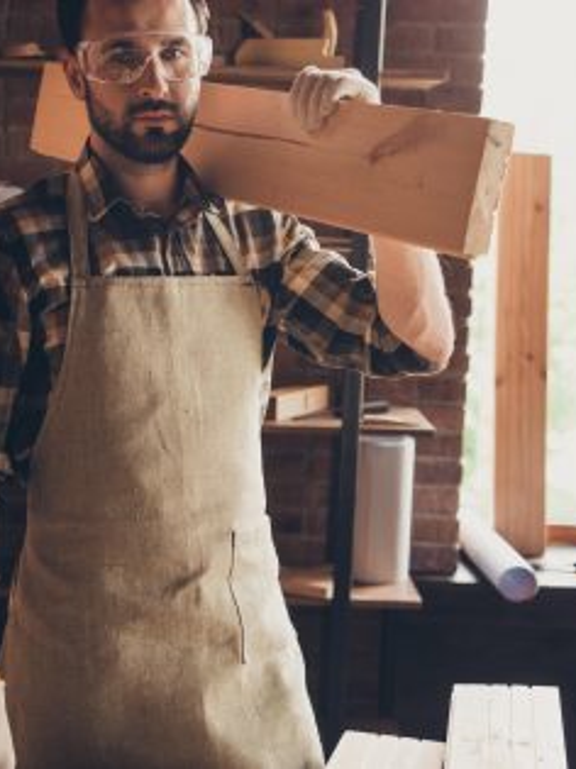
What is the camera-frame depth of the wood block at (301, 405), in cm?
357.8
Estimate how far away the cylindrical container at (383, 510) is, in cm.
369.3
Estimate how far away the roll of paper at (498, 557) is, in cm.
372.1
